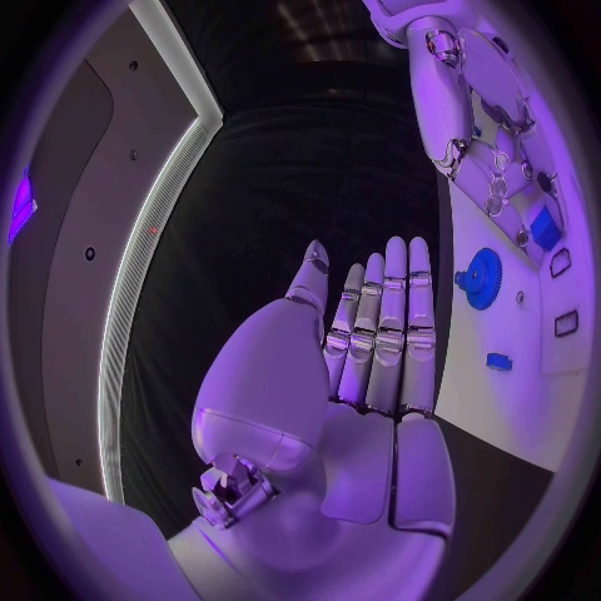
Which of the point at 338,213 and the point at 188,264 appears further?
the point at 188,264

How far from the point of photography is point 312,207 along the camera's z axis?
2.234ft

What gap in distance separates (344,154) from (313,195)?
271 mm

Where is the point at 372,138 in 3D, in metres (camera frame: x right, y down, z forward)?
(0.376, -0.701, 0.708)

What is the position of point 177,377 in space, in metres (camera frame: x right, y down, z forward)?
(-0.628, 0.310, 0.674)

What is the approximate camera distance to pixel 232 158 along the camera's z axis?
0.92 m

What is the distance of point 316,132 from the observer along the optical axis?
795 mm

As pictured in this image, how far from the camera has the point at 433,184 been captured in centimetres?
57.8

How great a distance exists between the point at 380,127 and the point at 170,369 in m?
1.57

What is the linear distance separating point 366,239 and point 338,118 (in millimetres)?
736

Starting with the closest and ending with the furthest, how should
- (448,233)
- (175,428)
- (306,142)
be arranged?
(448,233) → (175,428) → (306,142)

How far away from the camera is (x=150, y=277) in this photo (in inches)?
35.04

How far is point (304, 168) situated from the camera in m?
0.74

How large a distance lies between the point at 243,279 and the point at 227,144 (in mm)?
975

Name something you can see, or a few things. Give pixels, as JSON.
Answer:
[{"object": "gear", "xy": [477, 268]}]

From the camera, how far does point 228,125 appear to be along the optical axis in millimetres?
1081

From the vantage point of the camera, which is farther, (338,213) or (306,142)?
(306,142)

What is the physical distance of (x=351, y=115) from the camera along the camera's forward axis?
2.561 feet
